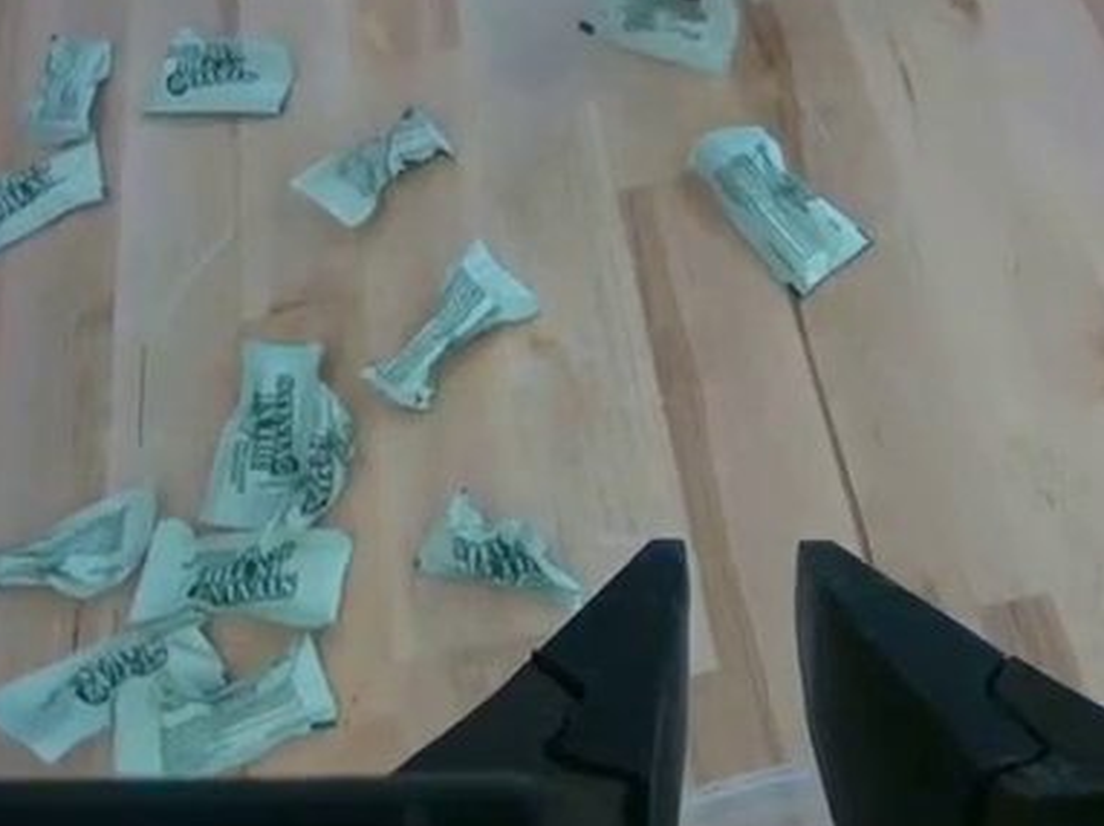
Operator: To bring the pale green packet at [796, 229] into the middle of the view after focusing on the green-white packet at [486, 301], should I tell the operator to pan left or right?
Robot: right
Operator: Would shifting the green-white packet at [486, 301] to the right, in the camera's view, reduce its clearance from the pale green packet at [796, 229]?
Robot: yes
